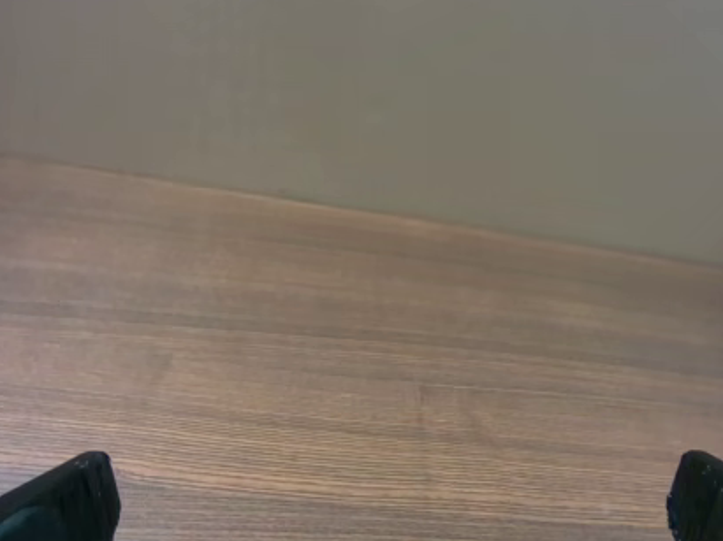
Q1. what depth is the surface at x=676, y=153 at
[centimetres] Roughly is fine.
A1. 60cm

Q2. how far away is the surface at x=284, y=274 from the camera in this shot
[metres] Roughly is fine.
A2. 0.48m

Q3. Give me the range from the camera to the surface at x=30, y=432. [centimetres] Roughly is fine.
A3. 31cm

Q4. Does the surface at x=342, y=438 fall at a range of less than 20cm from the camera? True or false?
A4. False

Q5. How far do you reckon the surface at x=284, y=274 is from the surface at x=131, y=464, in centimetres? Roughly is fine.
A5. 22cm

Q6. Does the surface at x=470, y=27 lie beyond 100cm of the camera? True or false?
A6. False

